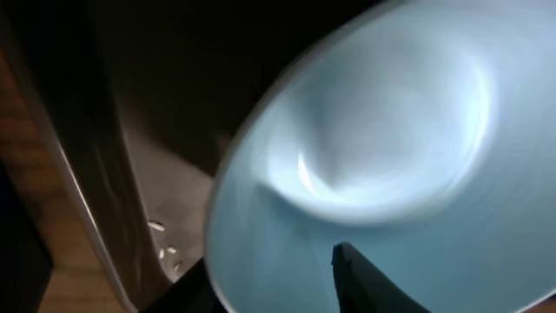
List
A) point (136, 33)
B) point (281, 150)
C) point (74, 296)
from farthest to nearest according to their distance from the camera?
point (74, 296), point (281, 150), point (136, 33)

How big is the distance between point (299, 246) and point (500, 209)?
0.258 feet

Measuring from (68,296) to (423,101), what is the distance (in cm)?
18.1

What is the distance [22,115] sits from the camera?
89 mm

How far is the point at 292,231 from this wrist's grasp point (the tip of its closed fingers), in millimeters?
17

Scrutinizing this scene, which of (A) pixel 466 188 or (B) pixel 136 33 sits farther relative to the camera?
(A) pixel 466 188

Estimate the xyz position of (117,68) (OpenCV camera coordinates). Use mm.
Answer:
(-49, -27, 85)

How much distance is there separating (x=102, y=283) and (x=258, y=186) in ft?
0.325

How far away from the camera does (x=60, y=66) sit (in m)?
0.082

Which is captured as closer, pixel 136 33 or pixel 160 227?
pixel 136 33

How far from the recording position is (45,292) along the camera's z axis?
0.435 feet

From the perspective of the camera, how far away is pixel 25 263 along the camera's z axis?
0.108 metres

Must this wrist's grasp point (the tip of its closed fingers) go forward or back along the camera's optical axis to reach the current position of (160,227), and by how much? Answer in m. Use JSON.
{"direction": "forward", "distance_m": 0.023}

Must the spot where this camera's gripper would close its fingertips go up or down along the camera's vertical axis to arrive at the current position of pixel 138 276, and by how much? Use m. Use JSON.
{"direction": "down", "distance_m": 0.019}

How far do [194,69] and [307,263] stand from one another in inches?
3.18

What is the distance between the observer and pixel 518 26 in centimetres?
8.7

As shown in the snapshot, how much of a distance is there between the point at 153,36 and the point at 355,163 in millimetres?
80

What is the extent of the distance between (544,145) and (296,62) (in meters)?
0.095

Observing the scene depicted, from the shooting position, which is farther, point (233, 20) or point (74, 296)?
point (74, 296)

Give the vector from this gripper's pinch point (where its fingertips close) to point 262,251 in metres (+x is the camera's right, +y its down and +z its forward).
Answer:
(-0.005, -0.001, 0.002)

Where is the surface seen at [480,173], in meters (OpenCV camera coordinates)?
(0.079, 0.007, 0.111)

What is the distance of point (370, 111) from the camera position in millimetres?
98

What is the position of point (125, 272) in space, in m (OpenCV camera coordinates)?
(-0.064, 0.048, 0.116)

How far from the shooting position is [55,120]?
0.293 ft

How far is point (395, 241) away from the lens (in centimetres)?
12.4

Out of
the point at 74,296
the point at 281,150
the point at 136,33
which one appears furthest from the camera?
the point at 74,296

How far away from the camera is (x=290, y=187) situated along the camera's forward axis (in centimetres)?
10.9
